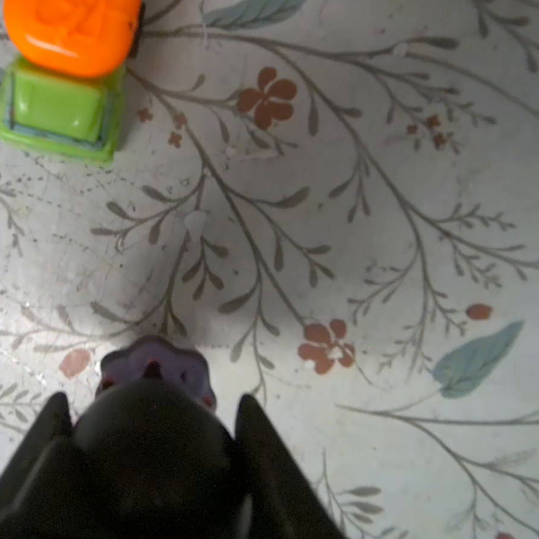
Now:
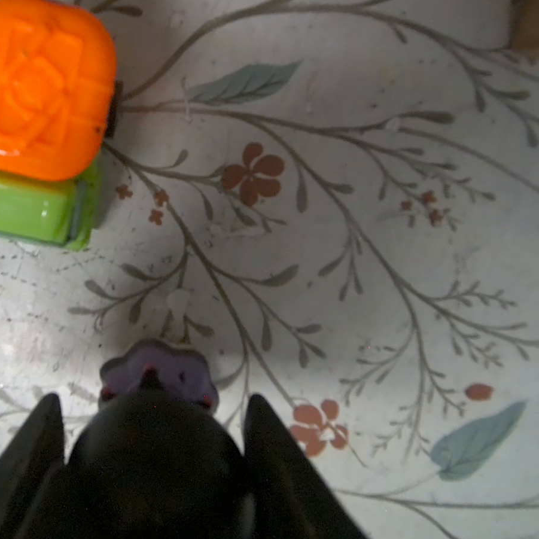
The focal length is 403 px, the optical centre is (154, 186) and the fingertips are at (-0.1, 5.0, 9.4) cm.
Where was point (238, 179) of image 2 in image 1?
[253, 103]
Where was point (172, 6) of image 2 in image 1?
out of view
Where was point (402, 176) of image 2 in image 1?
[408, 100]
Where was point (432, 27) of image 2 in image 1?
out of view
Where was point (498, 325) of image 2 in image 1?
[498, 247]
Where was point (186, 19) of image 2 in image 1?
out of view
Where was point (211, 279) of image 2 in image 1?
[227, 201]
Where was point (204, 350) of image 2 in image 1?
[220, 271]
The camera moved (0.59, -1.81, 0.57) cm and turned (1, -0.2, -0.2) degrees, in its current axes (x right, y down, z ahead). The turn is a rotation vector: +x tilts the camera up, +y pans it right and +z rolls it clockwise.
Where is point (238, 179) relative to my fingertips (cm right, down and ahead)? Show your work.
Same point in image 1: (253, 103)
Lens distortion: small
Corrected for the turn = (253, 103) rotated by (-1, 0.2, 0.2) degrees = (254, 111)
Shift in y = 111 - 179 = -68 px
Pixels from centre = 111 - 186 = -75 px
Depth = (focal length * move down - pixels from centre * move ahead) / shift = (403 * (-1.81) - (-75) * 0.57) / (-68) = (-729.43 - (-42.75)) / (-68) = -686.68 / (-68) = 10.1 cm
Right of the camera = (x - centre x) * depth / focal length = (238 - 154) * 10.1 / 403 = 2.1 cm
Down from the camera = (y - centre y) * depth / focal length = (179 - 186) * 10.1 / 403 = -0.2 cm
Offset = (right, down, depth) - fingertips = (2.1, -0.2, 10.1) - (-0.1, 5.0, 9.4) = (2.2, -5.2, 0.7) cm
Between the fingers? no
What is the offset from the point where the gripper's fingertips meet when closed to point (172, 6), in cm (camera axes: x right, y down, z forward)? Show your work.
Same point in image 1: out of view, so can't triangulate
Depth by eye ~ 9.9 cm
Right of the camera ~ 0.4 cm
Down from the camera ~ -4.1 cm
Offset = (right, down, depth) - fingertips = (0.4, -4.1, 9.9) - (-0.1, 5.0, 9.4) = (0.5, -9.1, 0.5) cm
Between the fingers? no
